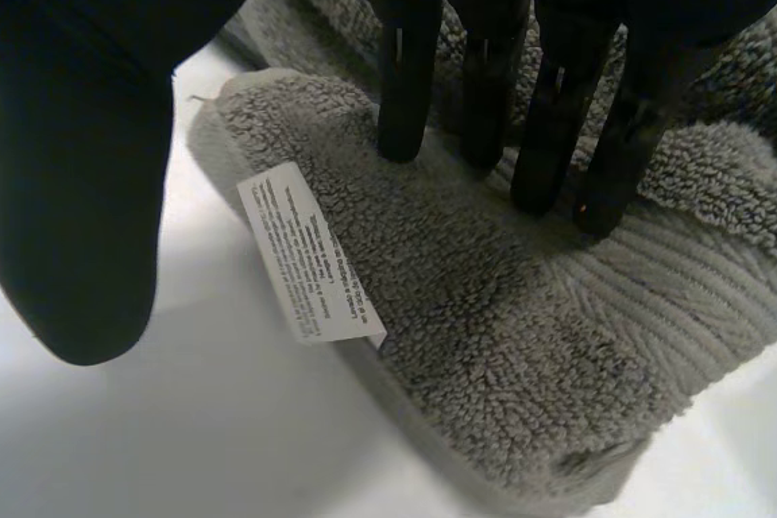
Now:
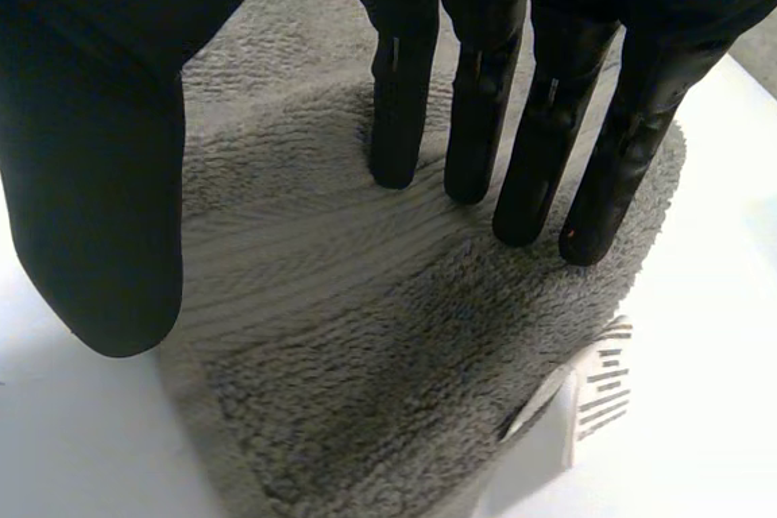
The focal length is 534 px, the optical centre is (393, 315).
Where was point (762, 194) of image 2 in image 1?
[744, 384]
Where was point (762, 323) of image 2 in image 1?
out of view
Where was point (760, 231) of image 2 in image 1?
[747, 437]
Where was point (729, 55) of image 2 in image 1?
hidden
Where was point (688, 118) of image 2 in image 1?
hidden
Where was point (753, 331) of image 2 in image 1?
out of view
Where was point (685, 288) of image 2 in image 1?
out of view
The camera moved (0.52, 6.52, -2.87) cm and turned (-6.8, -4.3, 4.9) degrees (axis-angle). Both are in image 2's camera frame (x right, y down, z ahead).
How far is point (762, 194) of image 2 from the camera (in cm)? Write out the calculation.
Same point in image 1: (744, 384)
Lens distortion: small
With the camera's turn undone = (744, 384) rotated by (6.8, 4.3, -4.9) degrees = (805, 289)
Disparity in y = 289 − 194 = 95 px
Pixels from centre = 289 − 315 = -26 px
Depth = (focal length × move down − pixels from centre × move ahead) / disparity = (534 × 6.52 − (-26) × (-2.87)) / 95 = (3481.68 − 74.62) / 95 = 3407.06 / 95 = 35.9 cm
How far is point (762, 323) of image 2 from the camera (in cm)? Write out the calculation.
Same point in image 1: out of view, so can't triangulate
Estimated depth ≈ 24.9 cm
